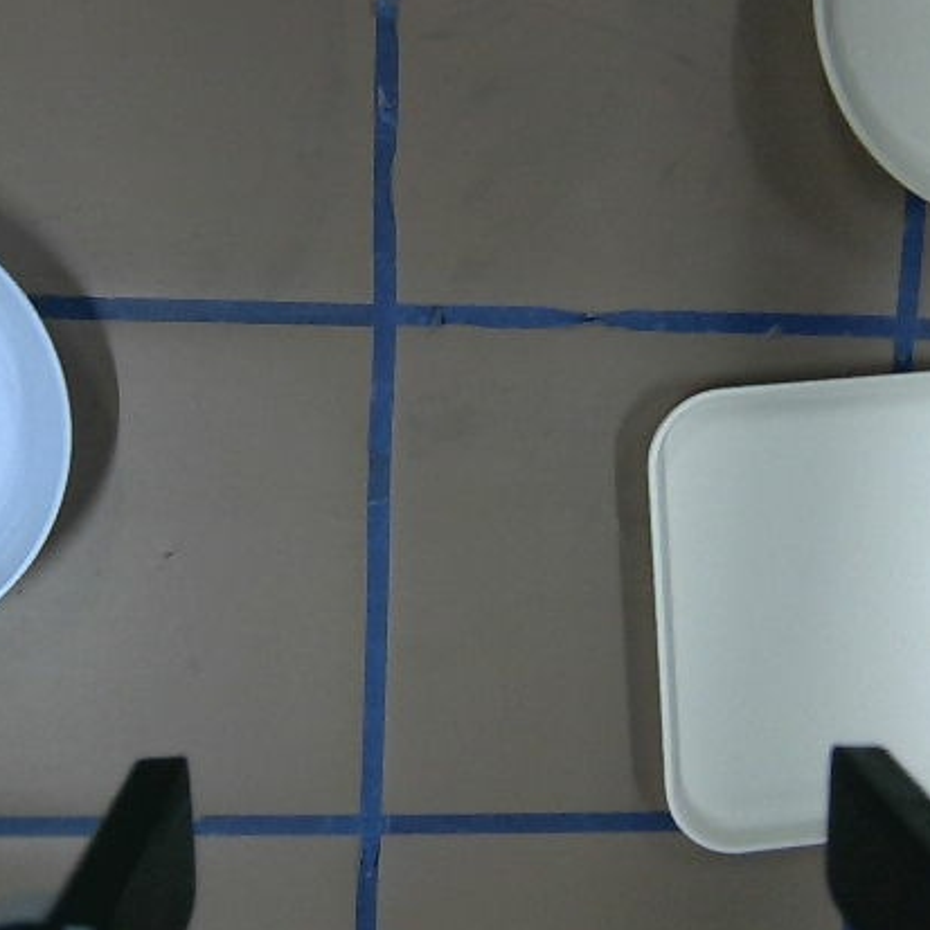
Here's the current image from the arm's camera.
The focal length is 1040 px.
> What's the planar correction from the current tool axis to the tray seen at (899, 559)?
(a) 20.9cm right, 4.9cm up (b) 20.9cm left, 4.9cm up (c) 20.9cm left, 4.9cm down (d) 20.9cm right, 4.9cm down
(d)
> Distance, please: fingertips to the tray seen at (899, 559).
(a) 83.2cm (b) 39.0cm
(b)
